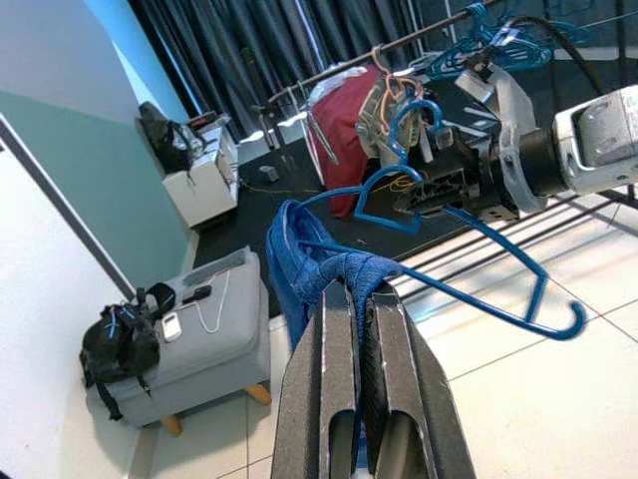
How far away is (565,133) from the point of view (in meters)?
0.299

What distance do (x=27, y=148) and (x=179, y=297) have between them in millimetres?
702

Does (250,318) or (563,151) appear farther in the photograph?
(250,318)

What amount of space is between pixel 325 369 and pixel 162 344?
1.178 m

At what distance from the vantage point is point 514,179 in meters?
0.318

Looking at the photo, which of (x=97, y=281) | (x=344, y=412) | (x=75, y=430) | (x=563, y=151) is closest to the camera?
(x=344, y=412)

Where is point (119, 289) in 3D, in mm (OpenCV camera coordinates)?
(-724, 184, 1460)

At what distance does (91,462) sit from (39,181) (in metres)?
0.874

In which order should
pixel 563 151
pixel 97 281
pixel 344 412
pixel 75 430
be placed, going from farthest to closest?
1. pixel 97 281
2. pixel 75 430
3. pixel 563 151
4. pixel 344 412

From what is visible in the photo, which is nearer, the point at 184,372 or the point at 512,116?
the point at 512,116

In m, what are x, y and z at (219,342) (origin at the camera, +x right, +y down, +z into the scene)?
(-0.266, 0.277, 1.079)

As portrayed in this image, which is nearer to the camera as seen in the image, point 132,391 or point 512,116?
point 512,116

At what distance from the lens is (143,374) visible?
108.3 centimetres

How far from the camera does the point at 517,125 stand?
32.6cm

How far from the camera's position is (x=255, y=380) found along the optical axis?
115.5 cm

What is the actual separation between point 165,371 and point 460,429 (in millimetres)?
1148

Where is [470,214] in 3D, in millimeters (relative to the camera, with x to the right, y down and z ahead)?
(132, -22, 354)

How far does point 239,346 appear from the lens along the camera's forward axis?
1076mm

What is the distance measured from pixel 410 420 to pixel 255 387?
4.028 ft

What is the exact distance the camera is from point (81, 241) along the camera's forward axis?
1.376 m

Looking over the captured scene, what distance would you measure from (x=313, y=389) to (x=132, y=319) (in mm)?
1183

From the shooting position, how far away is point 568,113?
303 mm

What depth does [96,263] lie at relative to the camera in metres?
1.402
